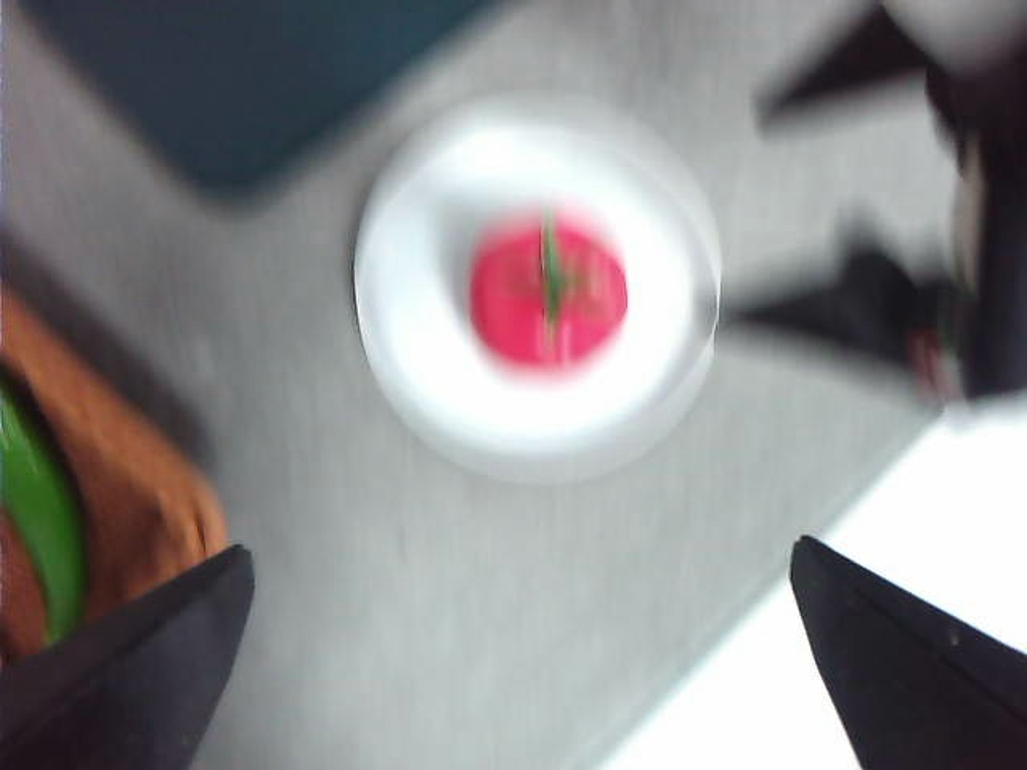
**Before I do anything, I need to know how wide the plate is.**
About 0.187 m.

